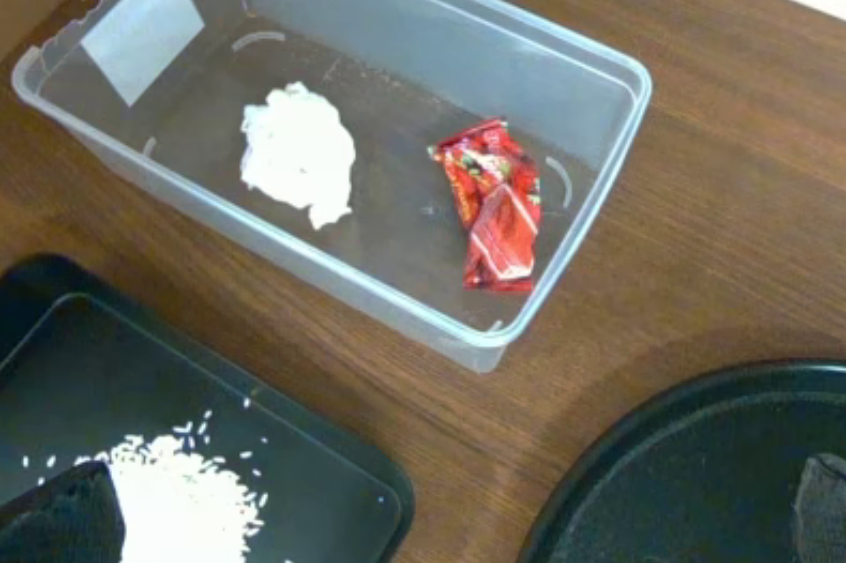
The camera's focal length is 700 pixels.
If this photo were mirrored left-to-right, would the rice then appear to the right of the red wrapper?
yes

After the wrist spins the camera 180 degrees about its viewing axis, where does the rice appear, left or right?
right

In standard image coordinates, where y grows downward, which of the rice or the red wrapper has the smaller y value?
the red wrapper

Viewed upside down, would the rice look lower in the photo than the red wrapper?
no

